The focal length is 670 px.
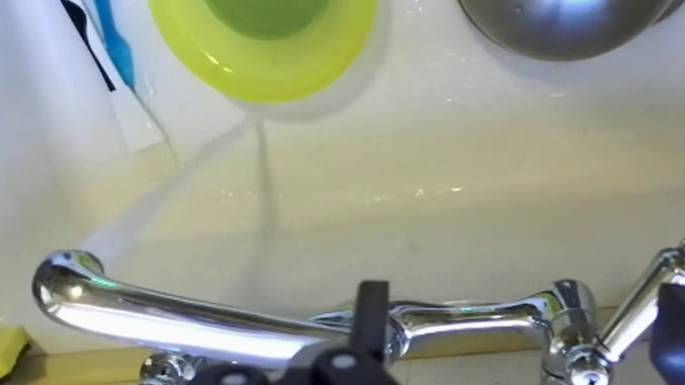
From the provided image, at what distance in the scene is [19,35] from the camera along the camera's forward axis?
24.93 inches

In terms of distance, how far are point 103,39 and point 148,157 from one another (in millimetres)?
112

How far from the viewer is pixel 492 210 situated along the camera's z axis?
0.61m

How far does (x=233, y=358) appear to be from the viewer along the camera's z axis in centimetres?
30.3

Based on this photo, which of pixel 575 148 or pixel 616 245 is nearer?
pixel 616 245

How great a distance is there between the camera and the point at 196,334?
29.7 cm

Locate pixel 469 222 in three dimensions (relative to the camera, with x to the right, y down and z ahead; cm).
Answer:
(11.9, 2.8, 61.3)

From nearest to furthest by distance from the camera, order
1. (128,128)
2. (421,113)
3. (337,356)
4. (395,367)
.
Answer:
(337,356)
(395,367)
(421,113)
(128,128)

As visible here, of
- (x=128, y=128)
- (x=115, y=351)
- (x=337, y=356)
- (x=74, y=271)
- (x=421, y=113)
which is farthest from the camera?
(x=128, y=128)

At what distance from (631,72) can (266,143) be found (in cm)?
33.7

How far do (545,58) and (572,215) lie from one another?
0.464 ft

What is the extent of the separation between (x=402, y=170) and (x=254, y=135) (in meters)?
0.14

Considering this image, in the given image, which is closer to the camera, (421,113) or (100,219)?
(421,113)

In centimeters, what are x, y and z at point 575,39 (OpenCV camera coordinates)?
(17.5, -11.5, 50.1)

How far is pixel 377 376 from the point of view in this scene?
4.48 inches

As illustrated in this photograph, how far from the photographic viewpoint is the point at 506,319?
0.34 meters

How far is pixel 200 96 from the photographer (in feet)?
2.10

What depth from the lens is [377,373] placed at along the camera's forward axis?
0.12 meters

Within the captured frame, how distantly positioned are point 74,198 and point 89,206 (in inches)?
0.60

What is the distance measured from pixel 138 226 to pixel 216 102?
0.15 m

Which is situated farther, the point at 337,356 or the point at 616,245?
the point at 616,245

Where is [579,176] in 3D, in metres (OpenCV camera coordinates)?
(0.218, -0.015, 0.602)

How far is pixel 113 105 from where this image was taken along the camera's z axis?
657 millimetres
